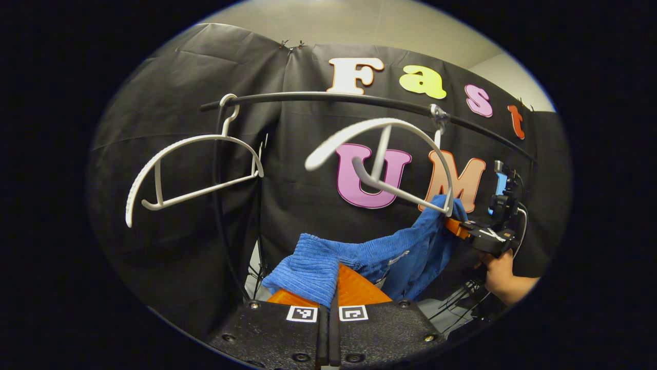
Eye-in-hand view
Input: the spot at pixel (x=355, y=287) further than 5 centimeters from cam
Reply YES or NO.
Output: YES.
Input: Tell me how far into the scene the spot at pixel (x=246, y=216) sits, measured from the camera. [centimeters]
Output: 66.1 centimeters.
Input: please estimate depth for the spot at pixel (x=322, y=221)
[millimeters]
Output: 718 millimeters.
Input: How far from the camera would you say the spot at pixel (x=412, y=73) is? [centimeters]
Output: 52.8 centimeters.
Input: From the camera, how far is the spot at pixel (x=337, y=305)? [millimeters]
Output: 69 millimeters.
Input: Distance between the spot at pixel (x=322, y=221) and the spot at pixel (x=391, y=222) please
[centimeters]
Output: 30.7 centimeters.
